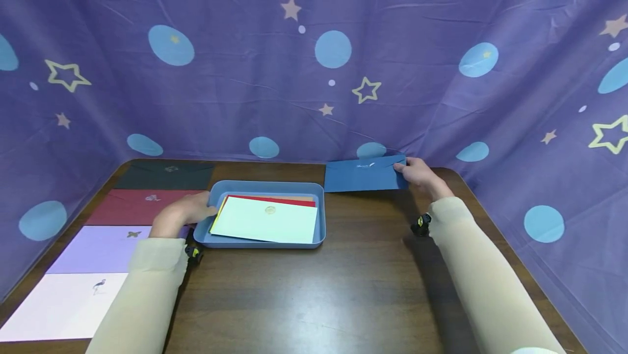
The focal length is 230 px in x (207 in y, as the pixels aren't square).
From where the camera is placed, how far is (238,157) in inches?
27.27

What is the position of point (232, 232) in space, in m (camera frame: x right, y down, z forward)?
(-0.189, 0.132, 0.504)

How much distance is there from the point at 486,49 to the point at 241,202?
653 millimetres

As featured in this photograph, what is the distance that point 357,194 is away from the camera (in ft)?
2.11

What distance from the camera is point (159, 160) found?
0.67m

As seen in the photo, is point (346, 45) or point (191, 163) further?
point (191, 163)

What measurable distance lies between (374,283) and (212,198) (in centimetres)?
40.8

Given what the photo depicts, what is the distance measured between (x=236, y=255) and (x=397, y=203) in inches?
16.69

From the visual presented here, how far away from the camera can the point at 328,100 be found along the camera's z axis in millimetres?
549

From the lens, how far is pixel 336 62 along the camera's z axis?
0.48 meters

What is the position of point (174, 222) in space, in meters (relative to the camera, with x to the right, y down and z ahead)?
(-0.248, 0.085, 0.397)

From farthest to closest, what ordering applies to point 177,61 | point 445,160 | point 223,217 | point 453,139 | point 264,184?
point 445,160 > point 453,139 > point 264,184 > point 223,217 > point 177,61

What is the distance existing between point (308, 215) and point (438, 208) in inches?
11.03

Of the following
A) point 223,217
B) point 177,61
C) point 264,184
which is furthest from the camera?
point 264,184

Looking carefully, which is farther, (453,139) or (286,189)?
(453,139)

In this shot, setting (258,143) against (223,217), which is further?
(258,143)

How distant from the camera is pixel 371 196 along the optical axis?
645 mm

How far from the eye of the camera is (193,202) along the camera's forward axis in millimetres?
443

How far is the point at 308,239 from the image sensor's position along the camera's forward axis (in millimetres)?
513

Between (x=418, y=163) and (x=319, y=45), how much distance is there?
1.181 ft

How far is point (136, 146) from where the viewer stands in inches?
24.62

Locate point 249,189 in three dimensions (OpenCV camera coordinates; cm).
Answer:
(-17.7, 3.3, 58.2)

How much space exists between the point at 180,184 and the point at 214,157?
123 mm
